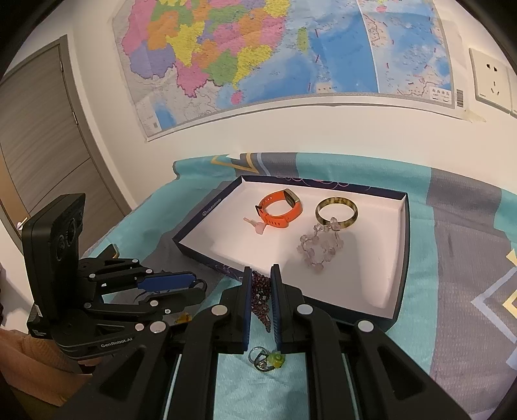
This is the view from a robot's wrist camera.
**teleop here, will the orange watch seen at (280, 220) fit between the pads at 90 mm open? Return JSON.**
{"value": true}

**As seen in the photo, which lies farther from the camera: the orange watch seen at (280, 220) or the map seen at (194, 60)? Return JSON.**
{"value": "map"}

